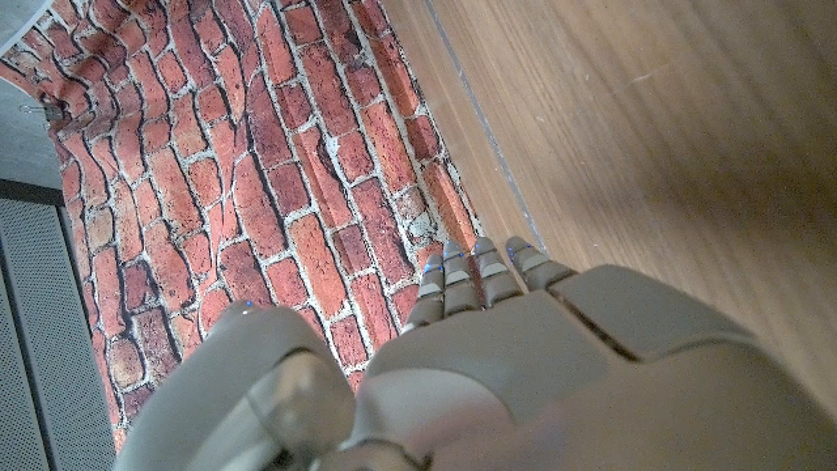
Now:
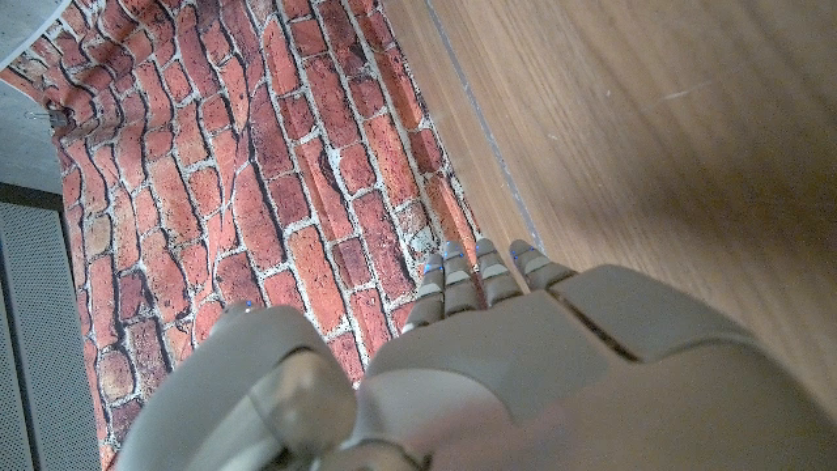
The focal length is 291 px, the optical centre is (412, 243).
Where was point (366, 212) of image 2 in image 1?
[365, 199]
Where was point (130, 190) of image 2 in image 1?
[130, 182]
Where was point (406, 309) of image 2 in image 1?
[406, 292]
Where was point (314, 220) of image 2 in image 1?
[314, 208]
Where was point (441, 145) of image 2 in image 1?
[437, 132]
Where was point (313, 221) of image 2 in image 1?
[313, 209]
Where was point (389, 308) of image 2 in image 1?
[389, 292]
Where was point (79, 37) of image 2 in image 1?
[70, 28]
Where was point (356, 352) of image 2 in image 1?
[358, 335]
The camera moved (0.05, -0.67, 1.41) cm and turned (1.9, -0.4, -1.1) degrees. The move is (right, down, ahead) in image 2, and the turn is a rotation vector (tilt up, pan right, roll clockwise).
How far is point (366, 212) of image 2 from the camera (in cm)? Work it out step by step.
Same point in image 1: (365, 199)
Lens distortion: small
Without the rotation = (365, 199) rotated by (-1.9, 0.4, 1.1) degrees = (368, 208)
Disparity in y = 208 - 212 = -4 px, too small to triangulate
Depth ≈ 54.6 cm
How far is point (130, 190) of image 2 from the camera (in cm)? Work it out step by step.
Same point in image 1: (130, 182)
Lens distortion: small
Without the rotation = (130, 182) rotated by (-1.9, 0.4, 1.1) degrees = (137, 187)
Disparity in x = 137 - 130 = 7 px, too small to triangulate
Depth ≈ 64.1 cm
